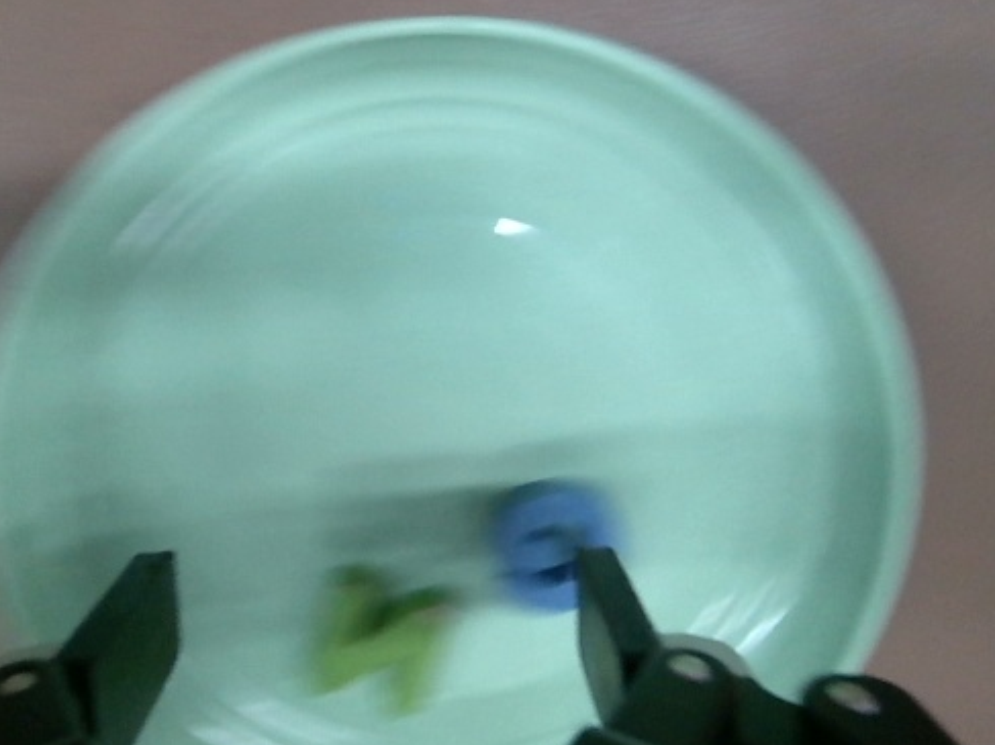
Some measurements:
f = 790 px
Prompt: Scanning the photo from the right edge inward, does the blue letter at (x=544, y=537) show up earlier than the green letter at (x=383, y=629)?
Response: yes

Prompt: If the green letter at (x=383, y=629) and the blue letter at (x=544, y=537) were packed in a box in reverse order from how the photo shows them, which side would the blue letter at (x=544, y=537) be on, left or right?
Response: left

